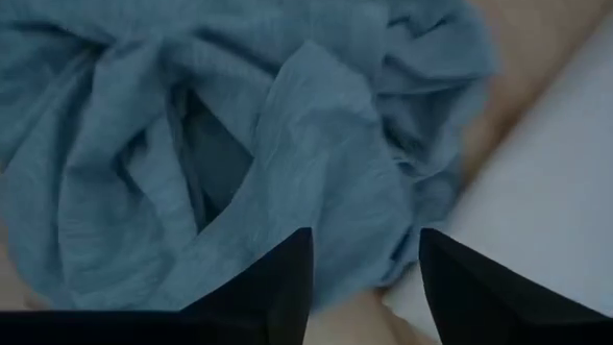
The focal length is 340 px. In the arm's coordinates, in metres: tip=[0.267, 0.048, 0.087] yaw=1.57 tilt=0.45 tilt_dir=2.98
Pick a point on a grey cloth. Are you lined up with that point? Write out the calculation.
Grey cloth: at (225, 118)
Spot straight below the gripper: (344, 227)
Error right in the picture ≈ -0.062 m
Error up in the picture ≈ 0.056 m
Picture right, in the arm's axes = (cos(yaw), sin(yaw)) = (cos(1.57), sin(1.57)) = (0.001, 1.000)
Picture up, in the arm's axes = (-sin(yaw), cos(yaw)) = (-1.000, 0.001)
Move = error right × picture right + error up × picture up = -0.062 × (0.001, 1.000) + 0.056 × (-1.000, 0.001) = (-0.056, -0.062) m
Goal = tip + move = (0.267, 0.048) + (-0.056, -0.062) = (0.211, -0.014) m
Distance to move = √((-0.056)² + (-0.062)²) = 0.084 m
Lined up (within 0.02 m)? 0.084 ≥ 0.02, so no
